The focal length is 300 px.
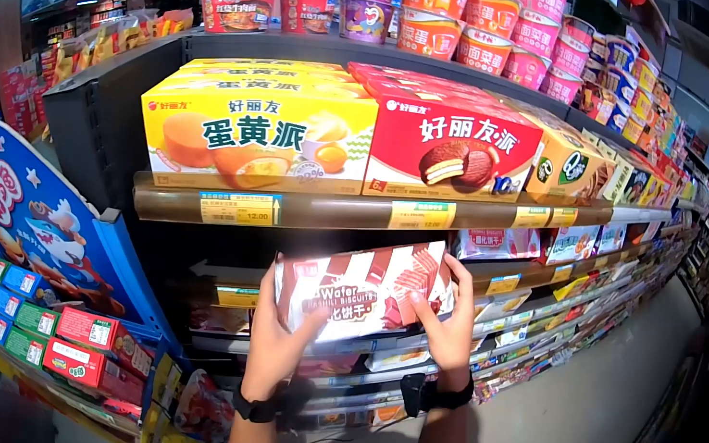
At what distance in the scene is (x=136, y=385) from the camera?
0.260m

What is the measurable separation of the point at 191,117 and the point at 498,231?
0.550 meters

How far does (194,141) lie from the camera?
0.811 feet

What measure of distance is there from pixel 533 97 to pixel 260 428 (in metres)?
0.866

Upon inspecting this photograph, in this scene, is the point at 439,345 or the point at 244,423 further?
the point at 439,345

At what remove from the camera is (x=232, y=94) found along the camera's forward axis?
9.13 inches

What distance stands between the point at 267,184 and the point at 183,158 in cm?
9.3

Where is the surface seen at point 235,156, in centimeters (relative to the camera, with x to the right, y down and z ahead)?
(-11.5, -6.3, 26.7)

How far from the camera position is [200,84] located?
0.768ft

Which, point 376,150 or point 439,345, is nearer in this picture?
point 376,150

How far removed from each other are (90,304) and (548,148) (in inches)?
28.86

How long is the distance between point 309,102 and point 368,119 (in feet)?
0.192

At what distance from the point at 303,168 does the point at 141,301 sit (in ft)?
0.888

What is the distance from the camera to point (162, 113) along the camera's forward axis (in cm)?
22.0

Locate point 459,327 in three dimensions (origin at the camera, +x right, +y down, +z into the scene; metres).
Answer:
(0.137, 0.136, 0.345)

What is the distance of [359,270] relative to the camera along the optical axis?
1.193 ft

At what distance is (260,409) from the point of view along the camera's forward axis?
276 millimetres

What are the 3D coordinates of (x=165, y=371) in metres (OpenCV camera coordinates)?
(-0.283, 0.245, 0.349)

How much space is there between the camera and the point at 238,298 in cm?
40.5

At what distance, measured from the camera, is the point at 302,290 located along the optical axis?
342mm
